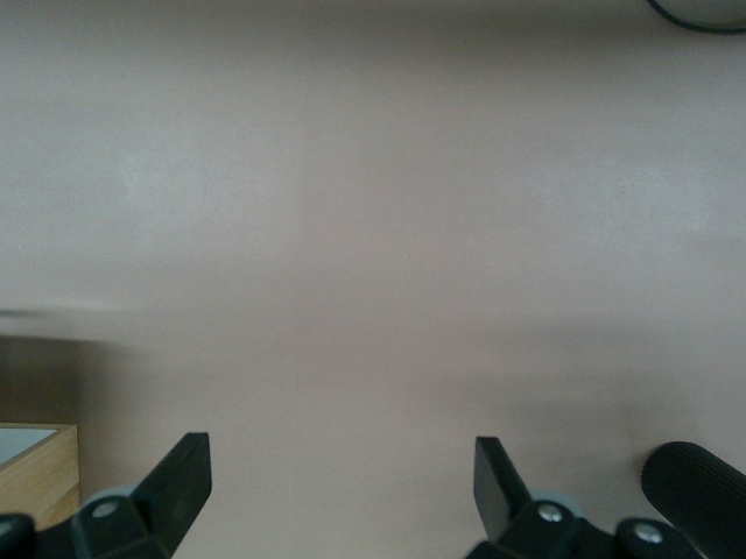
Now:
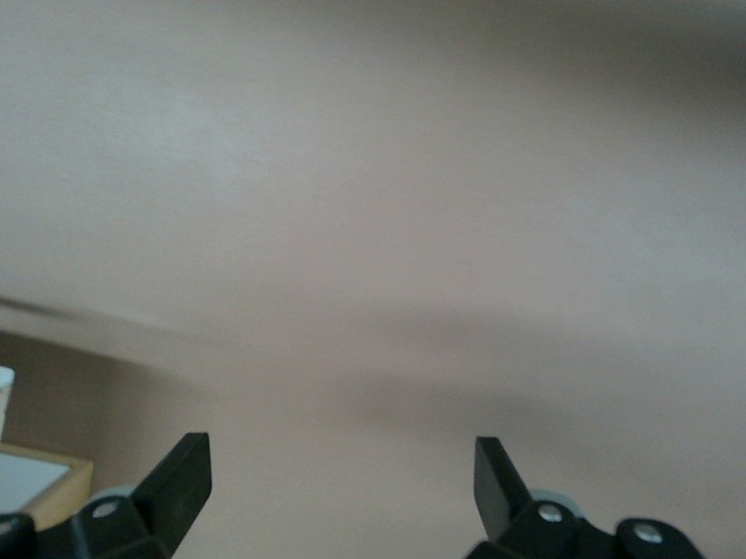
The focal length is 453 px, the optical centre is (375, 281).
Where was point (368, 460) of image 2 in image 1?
[281, 385]
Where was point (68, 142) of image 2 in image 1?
[5, 180]
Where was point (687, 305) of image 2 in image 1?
[506, 216]
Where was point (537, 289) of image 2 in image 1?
[384, 225]
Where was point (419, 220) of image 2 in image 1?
[280, 189]
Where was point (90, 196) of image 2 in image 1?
[30, 218]
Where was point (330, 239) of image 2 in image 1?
[216, 216]
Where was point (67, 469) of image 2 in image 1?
[52, 432]
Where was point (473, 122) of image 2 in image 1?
[306, 107]
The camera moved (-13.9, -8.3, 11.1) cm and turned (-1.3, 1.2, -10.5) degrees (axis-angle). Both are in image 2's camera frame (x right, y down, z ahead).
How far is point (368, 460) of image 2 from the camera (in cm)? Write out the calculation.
In image 1: (281, 385)
Lens distortion: small
Without the rotation = (281, 385) rotated by (1.3, -1.2, 10.5) degrees = (255, 355)
Shift in x = 255 - 368 = -113 px
Pixels from centre = 255 - 375 = -120 px
Depth = (focal length × move right - pixels from centre × move ahead) / shift = (453 × (-13.9) - (-120) × 11.1) / (-113) = (-6296.7 - (-1332)) / (-113) = -4964.7 / (-113) = 43.9 cm
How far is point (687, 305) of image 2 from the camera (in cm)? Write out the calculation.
In image 1: (506, 216)
Lens distortion: small
Without the rotation = (506, 216) rotated by (1.3, -1.2, 10.5) degrees = (507, 230)
Shift in x = 507 - 687 = -180 px
Pixels from centre = 507 - 375 = 132 px
Depth = (focal length × move right - pixels from centre × move ahead) / shift = (453 × (-13.9) - 132 × 11.1) / (-180) = (-6296.7 - 1465.2) / (-180) = -7761.9 / (-180) = 43.1 cm
